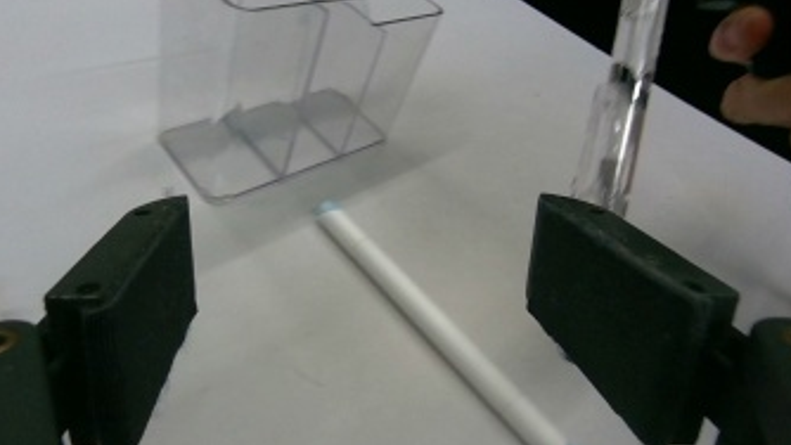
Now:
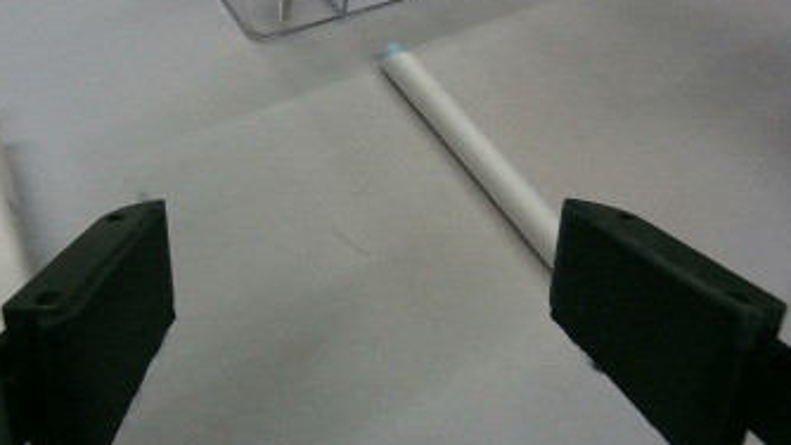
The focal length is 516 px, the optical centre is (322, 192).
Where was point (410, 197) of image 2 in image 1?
[353, 333]
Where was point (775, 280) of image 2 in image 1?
hidden
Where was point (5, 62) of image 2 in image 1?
out of view
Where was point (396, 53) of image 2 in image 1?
[330, 210]
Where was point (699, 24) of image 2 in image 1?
[555, 169]
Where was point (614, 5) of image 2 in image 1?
[491, 157]
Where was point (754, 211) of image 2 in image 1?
hidden
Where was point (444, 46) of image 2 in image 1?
[366, 199]
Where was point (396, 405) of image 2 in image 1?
out of view
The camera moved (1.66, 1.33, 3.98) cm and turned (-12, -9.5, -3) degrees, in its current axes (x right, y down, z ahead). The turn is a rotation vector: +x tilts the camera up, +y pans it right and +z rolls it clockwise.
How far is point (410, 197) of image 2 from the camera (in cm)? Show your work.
In image 1: (353, 333)
Lens distortion: small
With the camera's turn undone = (353, 333) rotated by (12, 9.5, 3) degrees = (434, 227)
Parallax in y = 227 - 197 = 30 px
Pixels from centre = 227 - 192 = 35 px
Depth = (focal length * move down - pixels from centre * move ahead) / parallax = (516 * 1.33 - 35 * 3.98) / 30 = (686.28 - 139.3) / 30 = 546.98 / 30 = 18.2 cm
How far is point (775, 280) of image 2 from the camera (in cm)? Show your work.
In image 1: hidden, so can't triangulate
Depth by eye: about 18.6 cm
